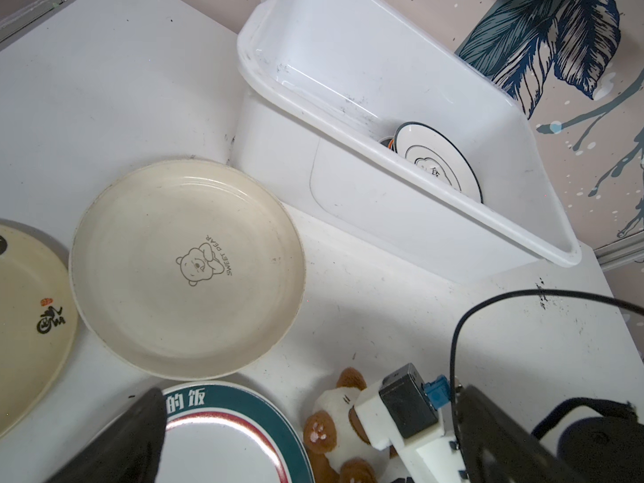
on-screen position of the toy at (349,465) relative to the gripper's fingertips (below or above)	below
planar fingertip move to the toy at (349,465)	3.2 centimeters to the right and 16.9 centimeters down
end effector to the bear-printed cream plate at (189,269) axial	17.5 centimeters
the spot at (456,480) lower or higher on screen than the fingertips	lower
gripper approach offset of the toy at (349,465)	7.0 centimeters
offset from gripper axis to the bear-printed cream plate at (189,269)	11.0 centimeters to the left and 6.8 centimeters down
